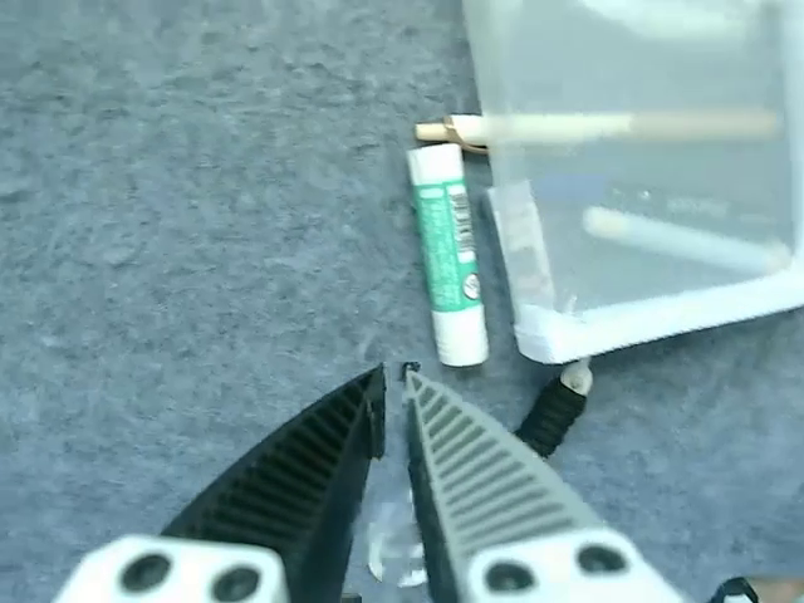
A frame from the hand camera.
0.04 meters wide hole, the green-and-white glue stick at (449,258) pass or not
Yes.
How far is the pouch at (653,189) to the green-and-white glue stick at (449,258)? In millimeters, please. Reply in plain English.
Straight-line distance, the pouch at (653,189) to the green-and-white glue stick at (449,258): 87 millimeters.
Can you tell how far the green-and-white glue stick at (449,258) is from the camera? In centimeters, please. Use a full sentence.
The distance between the lens and the green-and-white glue stick at (449,258) is 20.9 centimeters.
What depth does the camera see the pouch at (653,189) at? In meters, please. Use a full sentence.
From the lens, the pouch at (653,189) is about 0.224 meters away.
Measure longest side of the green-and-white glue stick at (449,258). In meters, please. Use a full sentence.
Along its longest axis, the green-and-white glue stick at (449,258) measures 0.083 meters.
